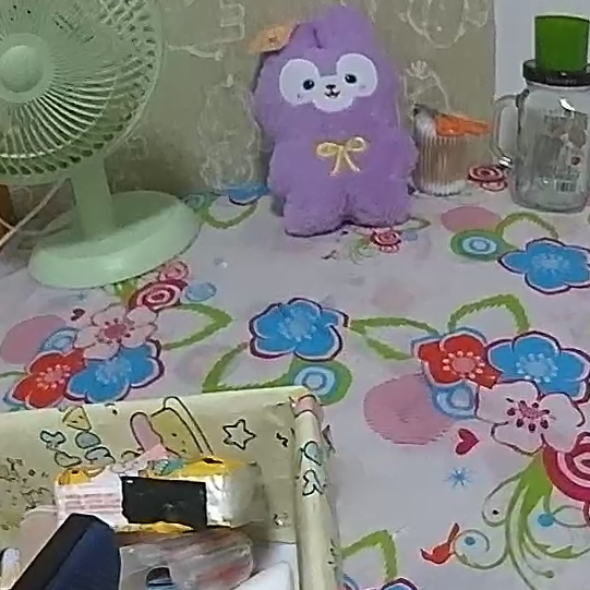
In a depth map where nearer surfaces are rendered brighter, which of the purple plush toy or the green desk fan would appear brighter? the green desk fan
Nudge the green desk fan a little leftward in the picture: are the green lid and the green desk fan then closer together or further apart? further apart
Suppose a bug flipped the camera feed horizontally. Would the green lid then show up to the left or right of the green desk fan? left
